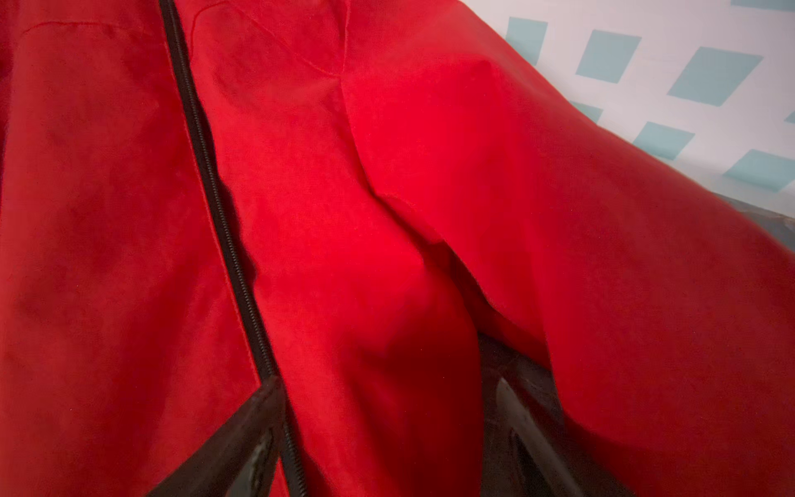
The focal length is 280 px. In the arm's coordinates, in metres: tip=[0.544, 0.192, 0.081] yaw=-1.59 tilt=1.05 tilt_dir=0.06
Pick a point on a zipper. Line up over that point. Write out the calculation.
Zipper: pixel (175, 37)
Going straight down, the gripper lands at: (400, 405)
Error right in the picture ≈ -0.121 m
Error up in the picture ≈ 0.168 m
Picture right, in the arm's axes = (cos(yaw), sin(yaw)) = (cos(-1.59), sin(-1.59)) = (-0.019, -1.000)
Picture up, in the arm's axes = (-sin(yaw), cos(yaw)) = (1.000, -0.019)
Move = error right × picture right + error up × picture up = -0.121 × (-0.019, -1.000) + 0.168 × (1.000, -0.019) = (0.170, 0.118) m
Target = tip + move = (0.544, 0.192) + (0.170, 0.118) = (0.714, 0.310) m
Length of the move = √(0.170² + 0.118²) = 0.207 m
Lined up to begin with (within 0.02 m)? 0.207 ≥ 0.02, so no
